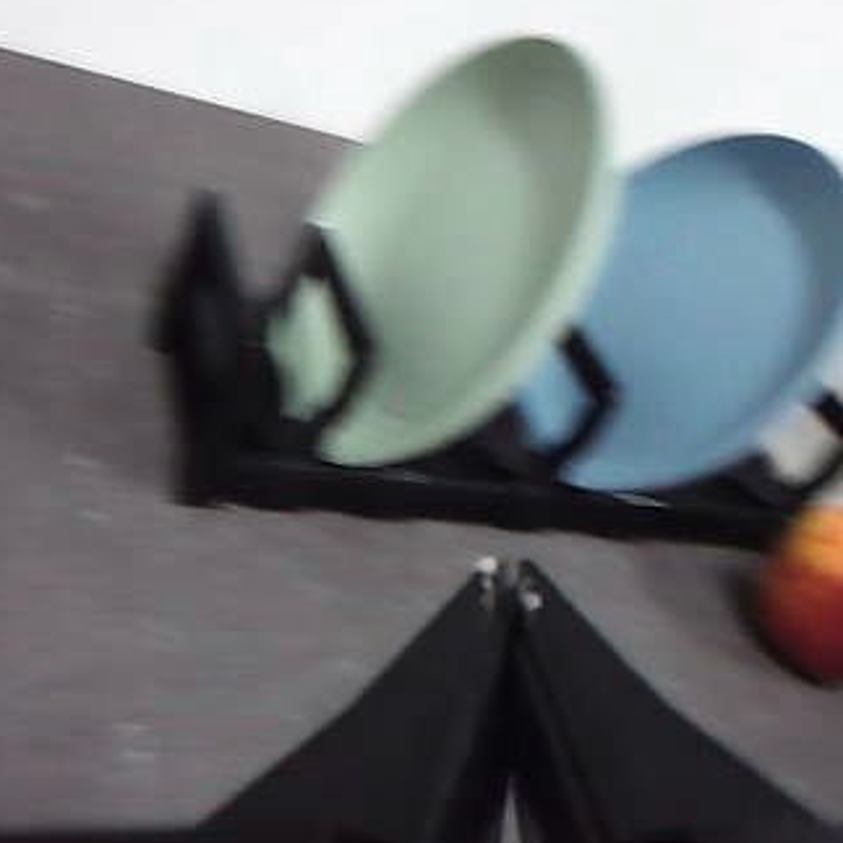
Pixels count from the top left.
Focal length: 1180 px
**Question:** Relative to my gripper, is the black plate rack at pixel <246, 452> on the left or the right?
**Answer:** left

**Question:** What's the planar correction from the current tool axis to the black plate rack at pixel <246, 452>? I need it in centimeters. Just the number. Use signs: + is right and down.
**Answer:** [-10.3, 12.7]

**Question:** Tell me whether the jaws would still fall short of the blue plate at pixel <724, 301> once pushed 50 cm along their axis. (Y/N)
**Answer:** N

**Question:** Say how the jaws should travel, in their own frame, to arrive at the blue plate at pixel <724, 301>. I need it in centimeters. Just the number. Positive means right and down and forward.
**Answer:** [10.4, 9.9, 42.5]

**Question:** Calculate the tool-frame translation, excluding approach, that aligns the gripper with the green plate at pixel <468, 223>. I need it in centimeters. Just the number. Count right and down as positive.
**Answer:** [-1.7, 5.3]

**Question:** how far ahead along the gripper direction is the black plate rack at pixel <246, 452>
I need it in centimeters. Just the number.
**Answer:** 31.3

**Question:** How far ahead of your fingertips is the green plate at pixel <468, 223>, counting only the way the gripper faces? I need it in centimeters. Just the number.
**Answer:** 39.5

